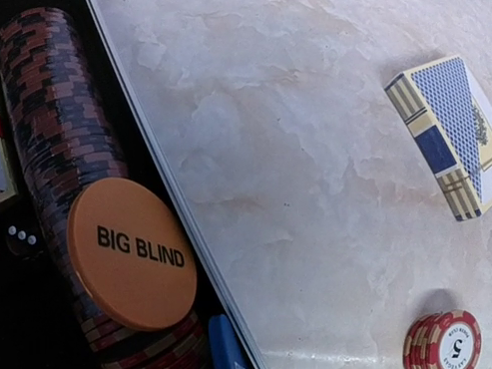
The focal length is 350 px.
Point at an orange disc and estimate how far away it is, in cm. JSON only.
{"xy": [131, 252], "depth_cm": 9.0}
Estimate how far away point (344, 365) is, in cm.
15.2
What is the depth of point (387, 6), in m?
0.206
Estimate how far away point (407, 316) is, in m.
0.162
